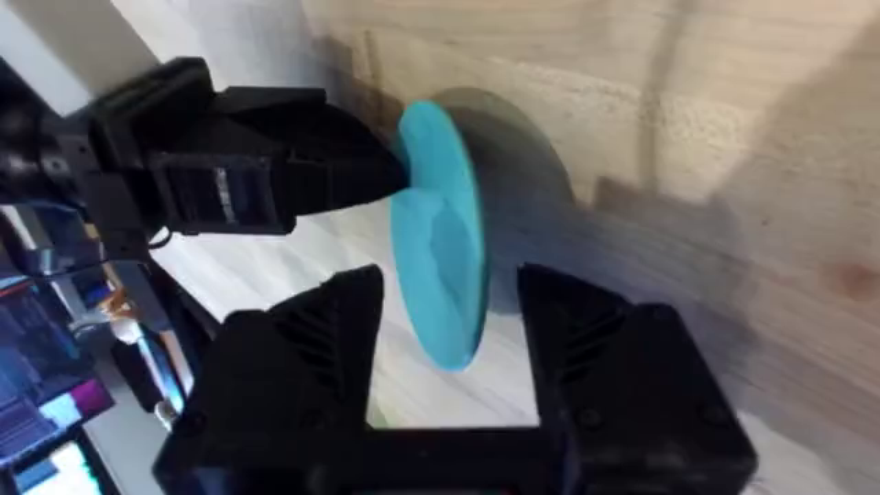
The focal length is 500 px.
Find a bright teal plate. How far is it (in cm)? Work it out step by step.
Pixel: (437, 238)
Edge pixels: (424, 103), (452, 369)
Apparent span = √((452 − 424)² + (369 − 103)²) = 267 px
Actual span ≈ 10.9 cm
Depth = focal length × actual span ÷ apparent span = 500 × 10.9 ÷ 267 = 20.4 cm
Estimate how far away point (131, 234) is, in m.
0.211
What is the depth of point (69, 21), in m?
0.201
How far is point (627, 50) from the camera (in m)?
0.154
